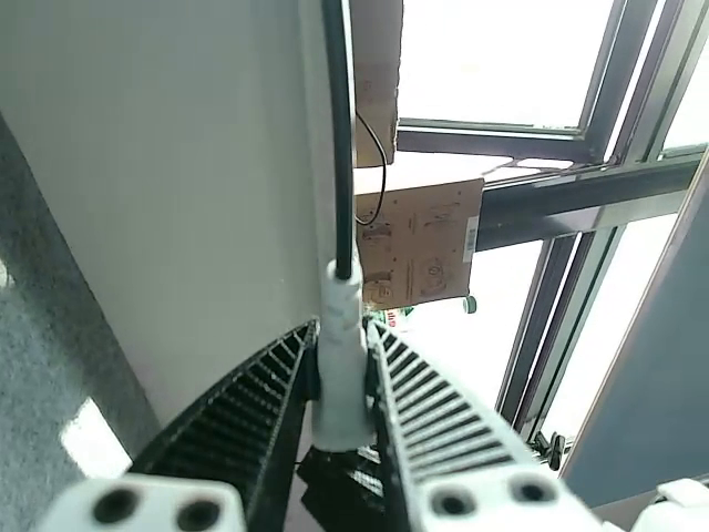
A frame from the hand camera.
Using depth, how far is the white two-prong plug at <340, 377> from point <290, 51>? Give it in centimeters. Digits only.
34.9
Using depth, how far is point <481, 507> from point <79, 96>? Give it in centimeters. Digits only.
43.4
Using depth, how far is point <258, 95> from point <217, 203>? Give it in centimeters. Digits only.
11.6
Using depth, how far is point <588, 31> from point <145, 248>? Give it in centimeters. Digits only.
70.6
